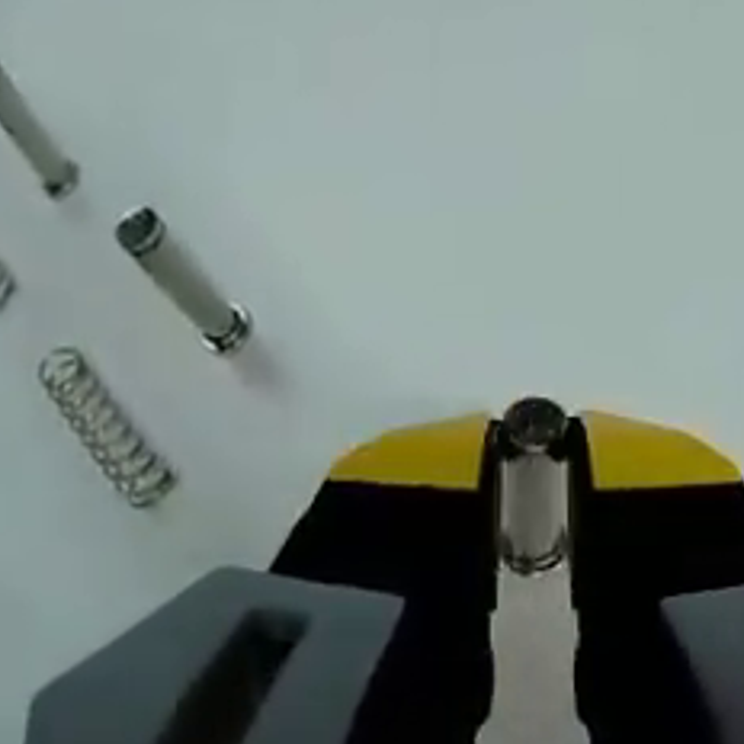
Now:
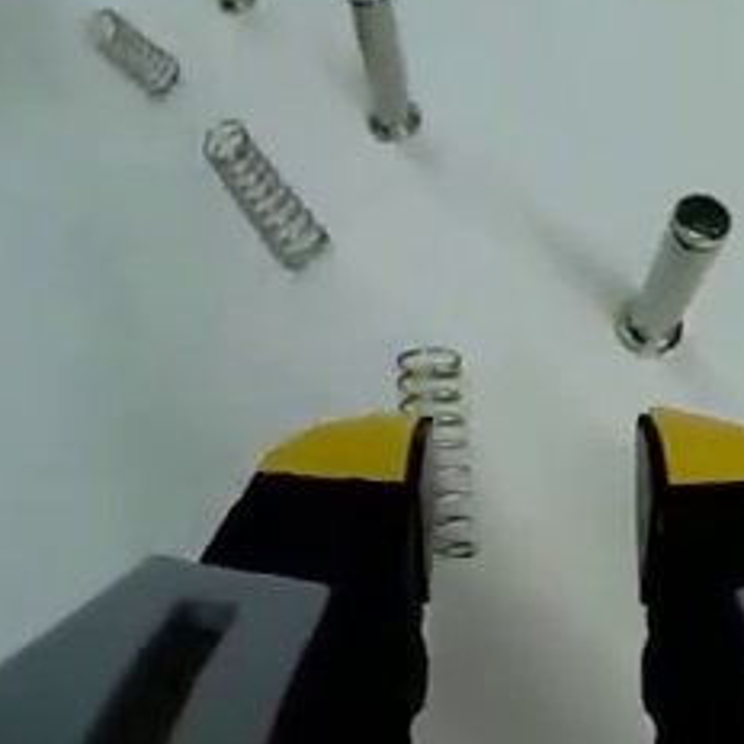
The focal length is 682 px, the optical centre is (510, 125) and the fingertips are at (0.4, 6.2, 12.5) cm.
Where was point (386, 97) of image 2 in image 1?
[208, 315]
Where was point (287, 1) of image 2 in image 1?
[119, 166]
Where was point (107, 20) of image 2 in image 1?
out of view
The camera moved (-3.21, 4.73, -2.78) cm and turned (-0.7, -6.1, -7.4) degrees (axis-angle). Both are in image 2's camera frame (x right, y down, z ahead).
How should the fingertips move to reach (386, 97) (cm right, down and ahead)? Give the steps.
Match in image 1: (208, 315)
Lens distortion: too large to triangulate
Depth by eye: about 19.9 cm
Right of the camera = (x - centre x) * depth / focal length = (386 - 510) * 19.9 / 682 = -3.6 cm
Down from the camera = (y - centre y) * depth / focal length = (97 - 125) * 19.9 / 682 = -0.8 cm
From the fingertips = (right, down, depth) - fingertips = (-3.6, -0.8, 19.9) - (0.4, 6.2, 12.5) = (-4.0, -7.0, 7.4) cm
Between the fingers? no
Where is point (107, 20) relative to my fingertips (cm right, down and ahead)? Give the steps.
Match in image 1: out of view, so can't triangulate
Depth by eye: about 24.0 cm
Right of the camera: about -16.4 cm
Down from the camera: about -4.2 cm
From the fingertips = (right, down, depth) - fingertips = (-16.4, -4.2, 24.0) - (0.4, 6.2, 12.5) = (-16.8, -10.4, 11.5) cm
Between the fingers? no
